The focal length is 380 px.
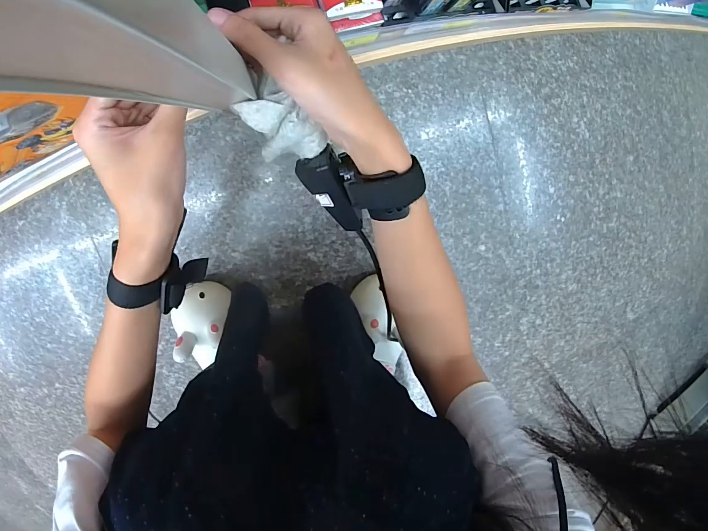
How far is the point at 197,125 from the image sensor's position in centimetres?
43.7

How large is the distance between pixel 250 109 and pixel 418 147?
1.009 feet

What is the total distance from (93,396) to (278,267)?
31.4 cm

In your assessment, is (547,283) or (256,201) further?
(547,283)

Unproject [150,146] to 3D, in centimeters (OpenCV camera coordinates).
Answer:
(-11.1, -6.6, 17.9)

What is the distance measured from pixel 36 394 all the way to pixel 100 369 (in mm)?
570

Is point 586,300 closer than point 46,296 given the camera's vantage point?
No

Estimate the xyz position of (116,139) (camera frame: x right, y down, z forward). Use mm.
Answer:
(-129, -70, 170)

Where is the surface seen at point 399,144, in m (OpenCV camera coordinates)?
(0.032, -0.077, 0.236)

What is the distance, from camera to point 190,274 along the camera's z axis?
26.2 cm

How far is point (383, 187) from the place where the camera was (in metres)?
0.25

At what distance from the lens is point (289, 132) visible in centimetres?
24.7

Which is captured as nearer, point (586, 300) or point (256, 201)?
point (256, 201)

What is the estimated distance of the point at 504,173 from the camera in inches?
20.35

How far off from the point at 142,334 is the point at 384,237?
19.7cm

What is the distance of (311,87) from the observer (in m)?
0.20

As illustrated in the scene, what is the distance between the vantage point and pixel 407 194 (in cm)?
24.8

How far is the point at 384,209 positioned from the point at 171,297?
0.16 meters

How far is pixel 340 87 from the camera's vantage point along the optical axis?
206mm

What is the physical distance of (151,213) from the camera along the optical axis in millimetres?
192

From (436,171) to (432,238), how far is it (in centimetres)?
24.9
